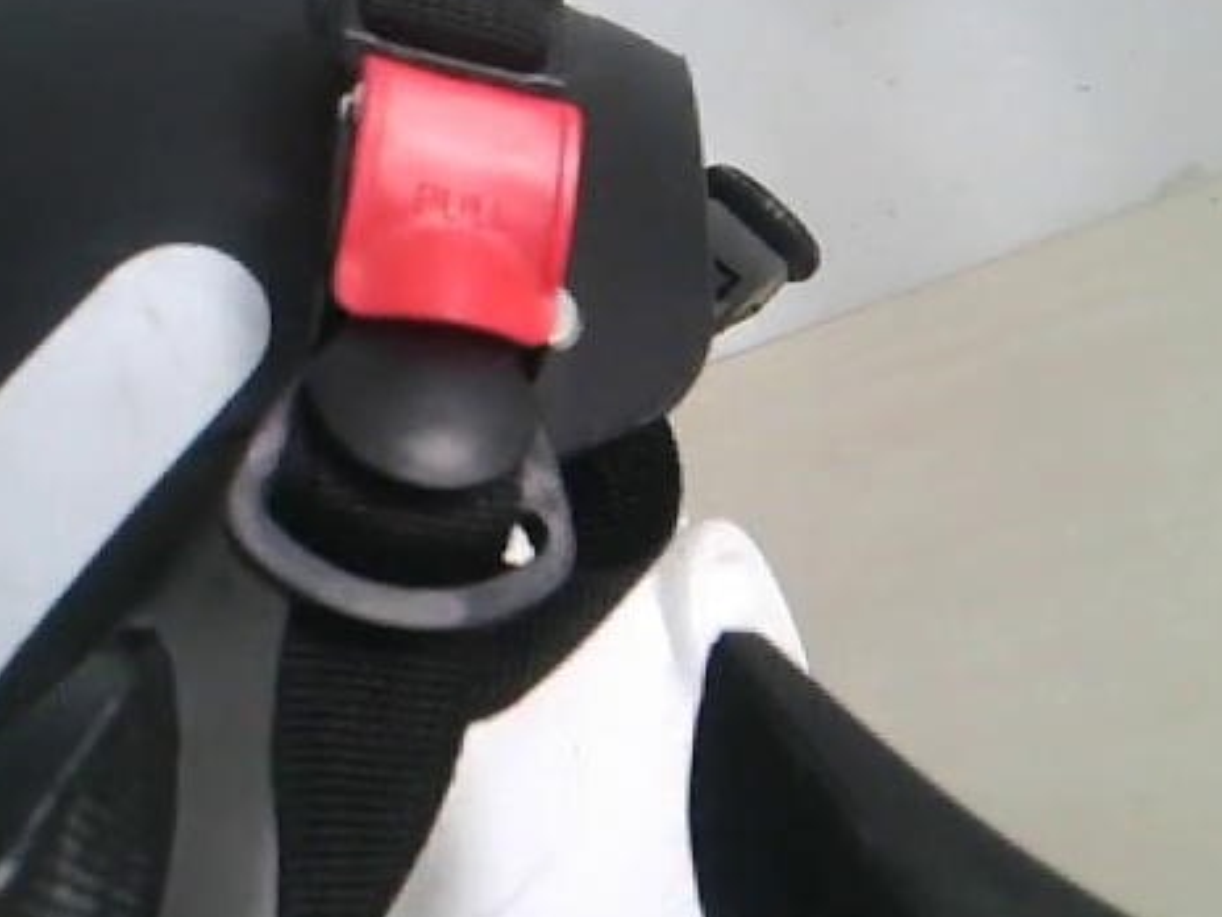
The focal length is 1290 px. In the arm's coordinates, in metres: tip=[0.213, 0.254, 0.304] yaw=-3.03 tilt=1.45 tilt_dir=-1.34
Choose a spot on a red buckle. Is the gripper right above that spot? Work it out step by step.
Red buckle: pixel (464, 167)
Going straight down, the gripper lands at: (440, 717)
Error right in the image ≈ 0.031 m
Error up in the image ≈ 0.026 m
Image right, in the arm's axes = (cos(yaw), sin(yaw)) = (cos(-3.03), sin(-3.03)) = (-0.994, -0.111)
Image up, in the arm's axes = (-sin(yaw), cos(yaw)) = (0.111, -0.994)
Move = error right * image right + error up * image up = 0.031 * (-0.994, -0.111) + 0.026 * (0.111, -0.994) = (-0.028, -0.029) m
New position = tip + move = (0.213, 0.254) + (-0.028, -0.029) = (0.185, 0.225) m
Length of the move = sqrt((-0.028)^2 + (-0.029)^2) = 0.040 m
Lined up (within 0.02 m)? 0.040 >= 0.02, so no
